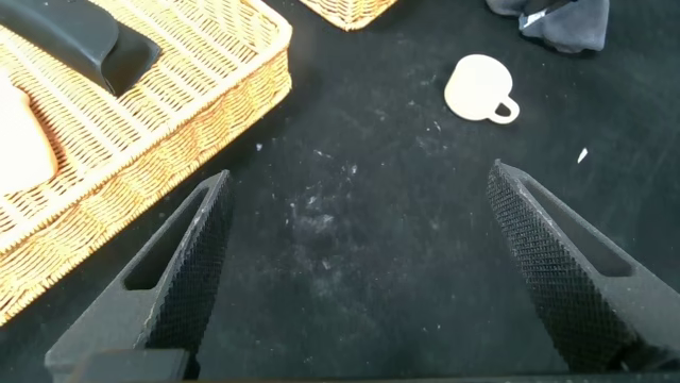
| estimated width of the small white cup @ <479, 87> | 6.2 cm |
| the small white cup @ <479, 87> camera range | 32.8 cm |
